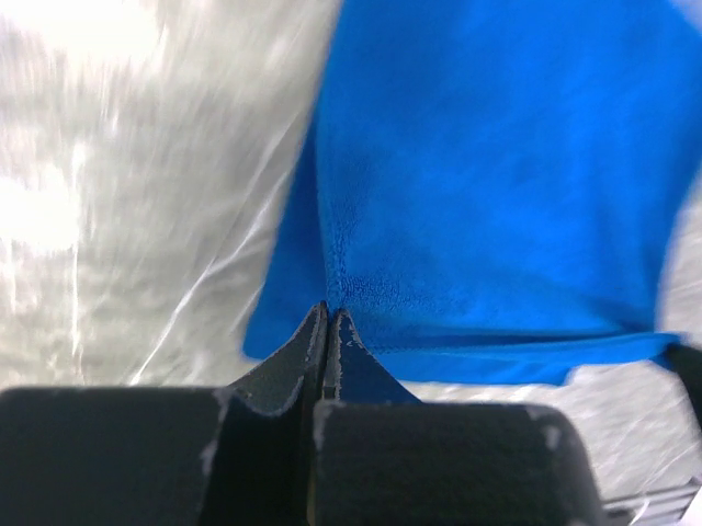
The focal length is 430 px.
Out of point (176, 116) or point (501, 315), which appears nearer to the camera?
point (176, 116)

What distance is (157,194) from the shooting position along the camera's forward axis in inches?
7.54

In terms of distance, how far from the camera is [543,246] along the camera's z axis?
30.4cm

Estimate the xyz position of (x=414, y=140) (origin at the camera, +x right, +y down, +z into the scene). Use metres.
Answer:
(0.036, -0.069, 0.236)

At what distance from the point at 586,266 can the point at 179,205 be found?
0.956 feet

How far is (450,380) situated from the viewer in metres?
0.319

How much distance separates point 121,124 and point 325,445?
0.186 m

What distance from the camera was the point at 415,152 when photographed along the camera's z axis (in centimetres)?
23.9

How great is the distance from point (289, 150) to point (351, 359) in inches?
5.54

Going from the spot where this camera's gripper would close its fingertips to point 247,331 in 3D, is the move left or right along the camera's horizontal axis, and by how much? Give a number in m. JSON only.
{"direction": "left", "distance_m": 0.050}

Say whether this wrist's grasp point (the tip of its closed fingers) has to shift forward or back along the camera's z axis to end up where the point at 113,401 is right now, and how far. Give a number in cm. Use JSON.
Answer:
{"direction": "back", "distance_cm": 11.6}

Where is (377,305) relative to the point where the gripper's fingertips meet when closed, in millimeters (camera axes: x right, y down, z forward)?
(23, 7, 115)

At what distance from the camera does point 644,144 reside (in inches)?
11.92

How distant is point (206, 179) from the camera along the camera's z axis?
198 mm

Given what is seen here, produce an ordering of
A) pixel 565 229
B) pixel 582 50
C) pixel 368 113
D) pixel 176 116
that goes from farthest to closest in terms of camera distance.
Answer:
pixel 565 229, pixel 582 50, pixel 368 113, pixel 176 116

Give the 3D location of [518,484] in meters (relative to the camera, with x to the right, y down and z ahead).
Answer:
(0.012, 0.015, 0.030)

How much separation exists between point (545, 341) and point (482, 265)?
0.096 m

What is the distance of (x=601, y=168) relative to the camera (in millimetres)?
295

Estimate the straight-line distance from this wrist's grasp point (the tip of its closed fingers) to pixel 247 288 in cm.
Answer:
9.1

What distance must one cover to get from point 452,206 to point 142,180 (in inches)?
6.74

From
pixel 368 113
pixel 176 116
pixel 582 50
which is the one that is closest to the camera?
pixel 176 116

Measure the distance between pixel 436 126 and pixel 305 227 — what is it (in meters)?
0.092

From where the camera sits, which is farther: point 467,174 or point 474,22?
point 467,174

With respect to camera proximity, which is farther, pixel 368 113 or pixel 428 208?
pixel 428 208

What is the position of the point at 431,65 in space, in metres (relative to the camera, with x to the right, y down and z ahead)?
(0.043, -0.105, 0.222)

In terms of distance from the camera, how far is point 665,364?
11.99 inches

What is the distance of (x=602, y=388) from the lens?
426mm
